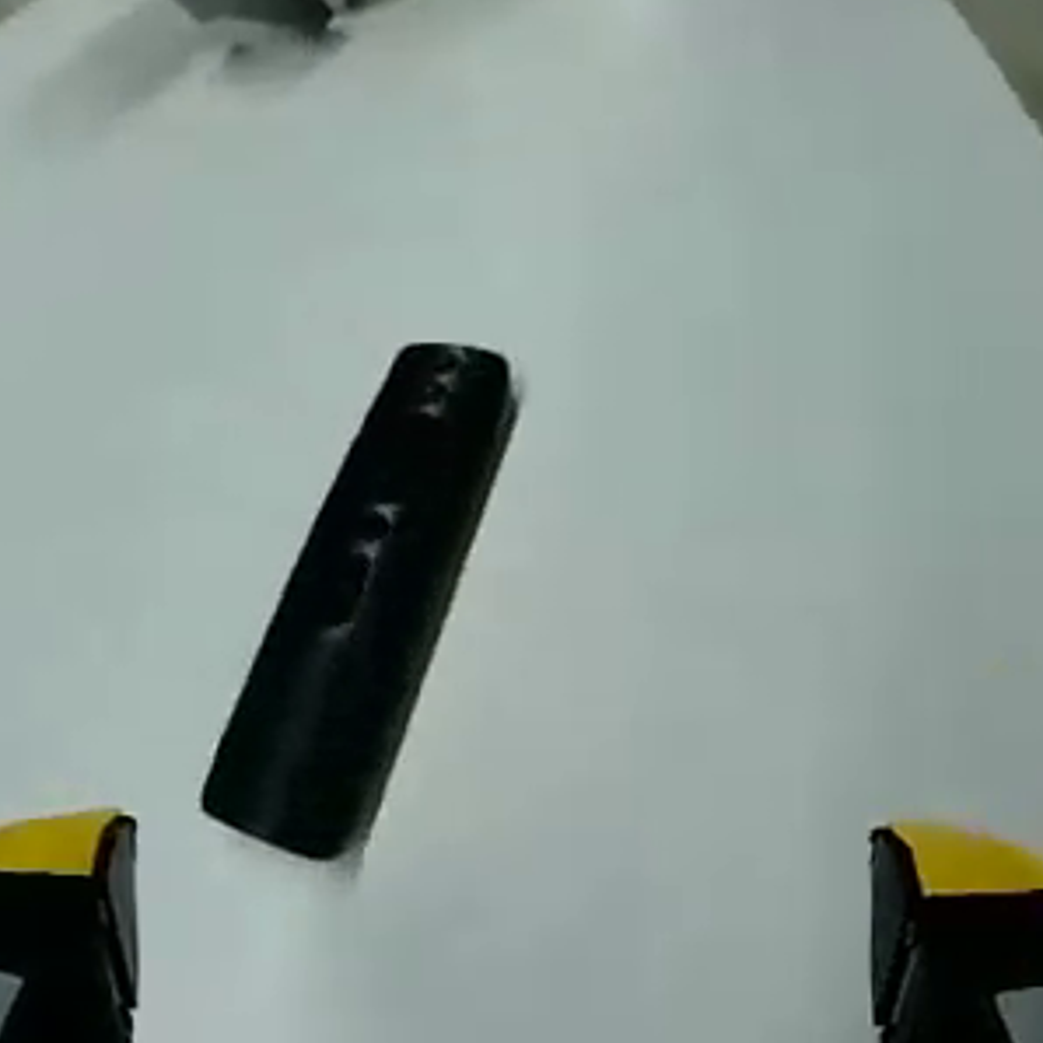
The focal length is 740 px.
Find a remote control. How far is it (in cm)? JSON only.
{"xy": [365, 596], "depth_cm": 18.0}
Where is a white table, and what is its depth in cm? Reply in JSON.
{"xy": [757, 260], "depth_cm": 25.9}
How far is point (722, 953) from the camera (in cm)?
13.7
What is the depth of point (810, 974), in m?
0.13
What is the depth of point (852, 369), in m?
0.23
